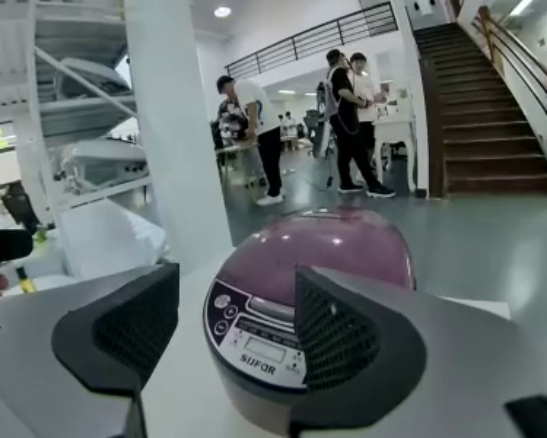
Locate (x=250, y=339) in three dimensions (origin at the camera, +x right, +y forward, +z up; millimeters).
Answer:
(-20, 219, -121)

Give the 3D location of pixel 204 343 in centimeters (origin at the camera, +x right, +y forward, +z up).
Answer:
(-13.5, 45.4, -27.5)

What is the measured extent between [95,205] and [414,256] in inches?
114.88

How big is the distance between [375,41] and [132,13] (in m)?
6.181

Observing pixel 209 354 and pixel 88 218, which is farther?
pixel 88 218

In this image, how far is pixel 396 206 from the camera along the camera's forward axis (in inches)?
81.56

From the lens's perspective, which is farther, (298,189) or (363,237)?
(298,189)

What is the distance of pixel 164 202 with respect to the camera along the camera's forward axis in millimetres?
889

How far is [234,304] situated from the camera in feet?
0.842

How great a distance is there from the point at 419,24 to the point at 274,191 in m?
6.721

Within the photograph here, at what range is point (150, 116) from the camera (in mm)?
711

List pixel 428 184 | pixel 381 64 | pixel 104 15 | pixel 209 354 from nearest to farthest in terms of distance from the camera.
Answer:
pixel 209 354 < pixel 104 15 < pixel 428 184 < pixel 381 64

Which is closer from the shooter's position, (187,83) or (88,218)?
(187,83)

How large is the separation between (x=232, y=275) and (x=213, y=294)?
35 millimetres

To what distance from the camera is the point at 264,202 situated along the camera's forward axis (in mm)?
2717

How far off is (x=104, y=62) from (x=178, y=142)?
3.412 feet

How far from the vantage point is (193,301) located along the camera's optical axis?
1.895ft

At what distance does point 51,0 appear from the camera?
72.9 cm

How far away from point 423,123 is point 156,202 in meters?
2.248

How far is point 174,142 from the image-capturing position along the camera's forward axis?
78.7 cm

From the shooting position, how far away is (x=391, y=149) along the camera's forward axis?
328.3cm

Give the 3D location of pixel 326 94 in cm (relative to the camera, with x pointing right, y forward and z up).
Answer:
(60.2, 208.7, 127.4)

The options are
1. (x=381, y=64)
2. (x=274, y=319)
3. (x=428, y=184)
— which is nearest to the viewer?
(x=274, y=319)
